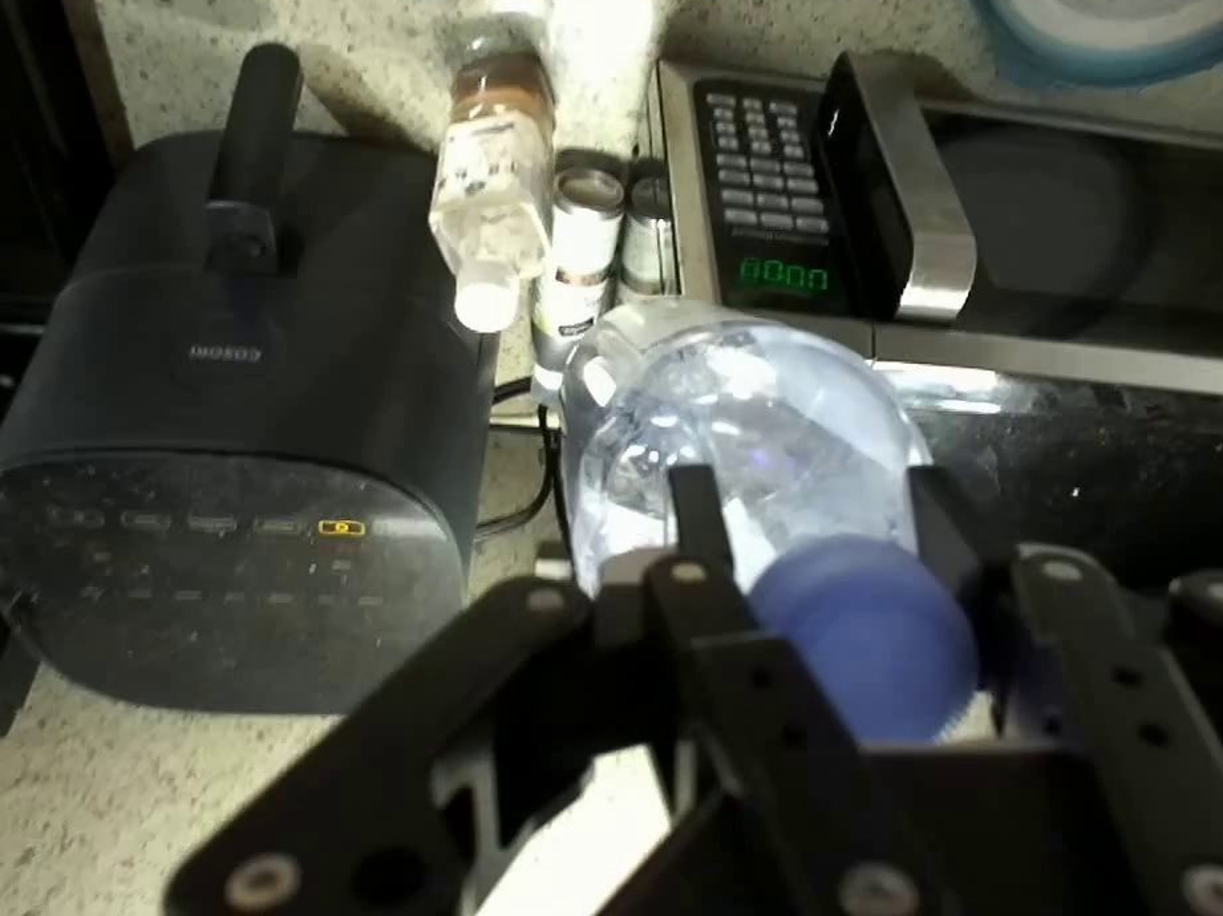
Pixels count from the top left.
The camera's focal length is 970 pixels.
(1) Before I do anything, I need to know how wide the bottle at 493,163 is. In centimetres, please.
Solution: approximately 6.2 centimetres
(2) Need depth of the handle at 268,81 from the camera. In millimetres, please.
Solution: approximately 553 millimetres
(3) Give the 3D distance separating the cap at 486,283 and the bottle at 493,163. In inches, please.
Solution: approximately 2.6 inches
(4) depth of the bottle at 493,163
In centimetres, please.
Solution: approximately 52.7 centimetres
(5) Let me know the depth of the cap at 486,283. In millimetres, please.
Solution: approximately 517 millimetres
